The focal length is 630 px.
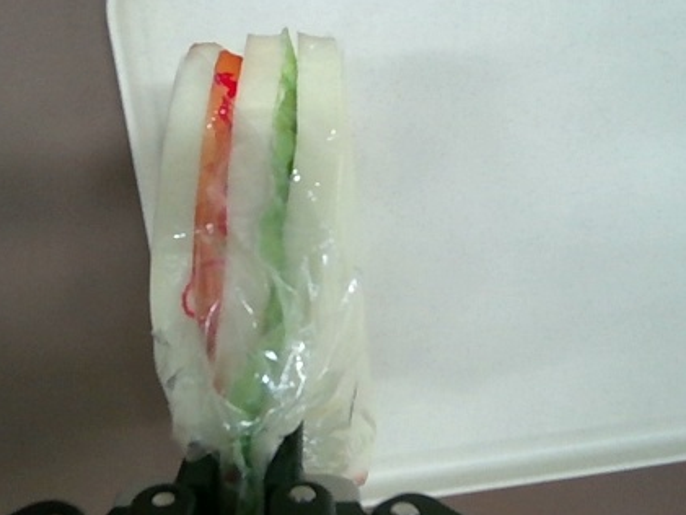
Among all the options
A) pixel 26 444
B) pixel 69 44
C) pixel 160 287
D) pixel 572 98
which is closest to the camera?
pixel 160 287

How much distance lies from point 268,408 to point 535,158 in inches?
7.43

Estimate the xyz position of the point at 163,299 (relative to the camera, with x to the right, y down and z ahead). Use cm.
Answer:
(-4.3, 1.0, 15.2)

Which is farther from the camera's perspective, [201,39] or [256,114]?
[201,39]

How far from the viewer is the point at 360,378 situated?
161 mm

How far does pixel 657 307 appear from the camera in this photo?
307 mm

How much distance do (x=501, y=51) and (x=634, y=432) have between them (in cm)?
20.5

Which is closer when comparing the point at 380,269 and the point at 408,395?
the point at 380,269

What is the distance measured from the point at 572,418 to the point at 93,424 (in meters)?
0.23

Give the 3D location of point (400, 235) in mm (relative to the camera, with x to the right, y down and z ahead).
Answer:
(25, -10, 284)

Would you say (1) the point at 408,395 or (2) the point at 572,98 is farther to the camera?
(1) the point at 408,395

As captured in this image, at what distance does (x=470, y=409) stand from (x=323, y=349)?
18.6 cm

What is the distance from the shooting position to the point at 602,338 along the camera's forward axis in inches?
12.20

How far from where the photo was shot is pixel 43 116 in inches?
10.08

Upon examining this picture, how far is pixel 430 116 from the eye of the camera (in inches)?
10.61

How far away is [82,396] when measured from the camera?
29.5 centimetres

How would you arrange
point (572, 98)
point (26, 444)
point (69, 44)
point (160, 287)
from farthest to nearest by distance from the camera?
point (26, 444), point (572, 98), point (69, 44), point (160, 287)

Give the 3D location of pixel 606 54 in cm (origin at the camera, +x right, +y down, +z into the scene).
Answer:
(11.3, -8.7, 26.9)

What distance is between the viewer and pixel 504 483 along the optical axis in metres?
0.33

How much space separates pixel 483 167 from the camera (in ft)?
0.91

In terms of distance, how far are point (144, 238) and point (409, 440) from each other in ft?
0.53

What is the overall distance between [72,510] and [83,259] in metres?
0.18

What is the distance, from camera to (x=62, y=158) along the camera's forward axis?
0.26 meters
